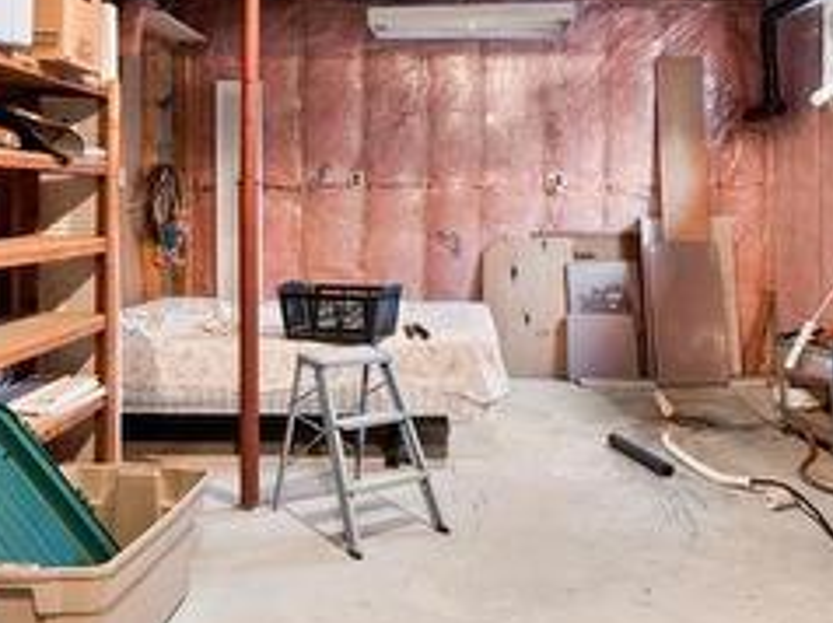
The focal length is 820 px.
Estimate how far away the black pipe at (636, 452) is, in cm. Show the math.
Opposite edges: (607, 435), (674, 474)
True size ≈ 34.9 cm
Size in the image = √((674 − 607)² + (474 − 435)²) = 78 px
Distance from the camera = focal length × true size ÷ size in the image = 820 × 34.9 ÷ 78 = 366.9 cm
